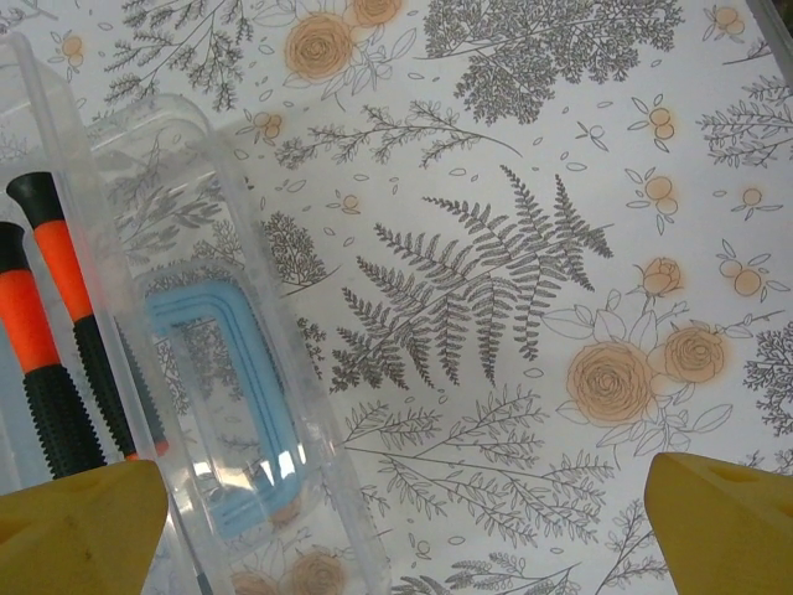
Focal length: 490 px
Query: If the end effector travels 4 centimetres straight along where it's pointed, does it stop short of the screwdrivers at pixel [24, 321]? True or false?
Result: True.
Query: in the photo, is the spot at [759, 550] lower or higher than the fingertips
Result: The spot at [759, 550] is lower in the photo.
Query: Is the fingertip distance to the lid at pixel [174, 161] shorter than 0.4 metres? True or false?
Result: True.
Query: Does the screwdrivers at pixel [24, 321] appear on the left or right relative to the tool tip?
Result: The answer is left.
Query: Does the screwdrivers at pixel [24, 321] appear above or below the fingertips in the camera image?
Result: The screwdrivers at pixel [24, 321] appears above the fingertips in the camera image.
